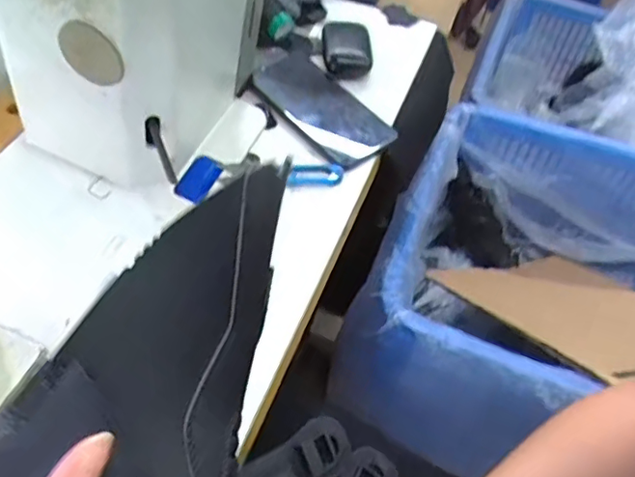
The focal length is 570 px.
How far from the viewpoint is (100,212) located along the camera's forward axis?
0.478 metres

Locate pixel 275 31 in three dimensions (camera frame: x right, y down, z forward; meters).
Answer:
(-0.047, -0.232, 0.636)

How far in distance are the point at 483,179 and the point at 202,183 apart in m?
0.676

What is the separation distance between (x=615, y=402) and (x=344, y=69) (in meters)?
0.425

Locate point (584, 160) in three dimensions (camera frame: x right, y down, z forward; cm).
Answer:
(46.2, -13.4, 98.4)

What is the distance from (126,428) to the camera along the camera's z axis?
248 mm

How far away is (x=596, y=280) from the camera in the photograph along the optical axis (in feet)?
3.361

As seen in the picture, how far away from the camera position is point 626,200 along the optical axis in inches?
39.11

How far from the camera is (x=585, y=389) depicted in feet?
2.027

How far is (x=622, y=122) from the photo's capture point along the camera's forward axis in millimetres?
1093

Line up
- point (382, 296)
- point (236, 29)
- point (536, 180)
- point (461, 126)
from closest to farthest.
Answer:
point (236, 29) < point (382, 296) < point (461, 126) < point (536, 180)

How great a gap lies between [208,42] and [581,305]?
0.750 metres

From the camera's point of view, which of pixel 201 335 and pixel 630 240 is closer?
pixel 201 335

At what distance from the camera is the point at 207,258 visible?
27.6 centimetres

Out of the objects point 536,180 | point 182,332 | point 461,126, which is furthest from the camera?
point 536,180

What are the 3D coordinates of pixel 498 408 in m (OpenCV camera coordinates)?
(0.227, 0.213, 0.711)

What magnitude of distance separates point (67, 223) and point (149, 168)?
0.081 meters

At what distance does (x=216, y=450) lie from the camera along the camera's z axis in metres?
0.267

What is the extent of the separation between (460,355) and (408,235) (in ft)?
0.545

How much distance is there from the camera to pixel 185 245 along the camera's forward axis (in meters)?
0.275
